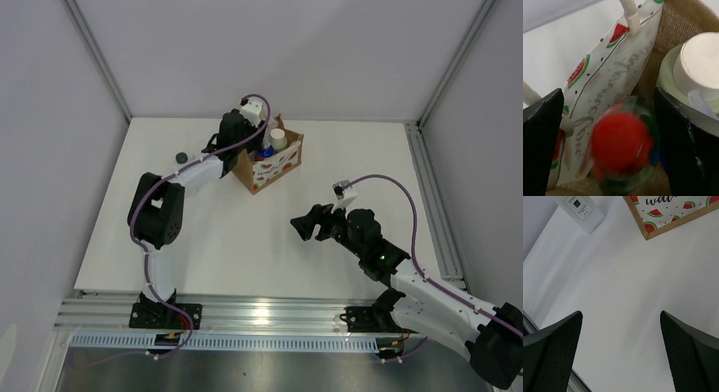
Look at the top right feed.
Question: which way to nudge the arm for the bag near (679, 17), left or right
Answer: right

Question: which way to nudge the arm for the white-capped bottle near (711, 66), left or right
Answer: right

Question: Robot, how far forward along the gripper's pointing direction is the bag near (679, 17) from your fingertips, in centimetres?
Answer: 8.9 centimetres

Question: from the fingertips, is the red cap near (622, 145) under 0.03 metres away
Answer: no

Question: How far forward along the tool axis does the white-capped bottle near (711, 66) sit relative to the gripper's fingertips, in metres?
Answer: 0.011 metres

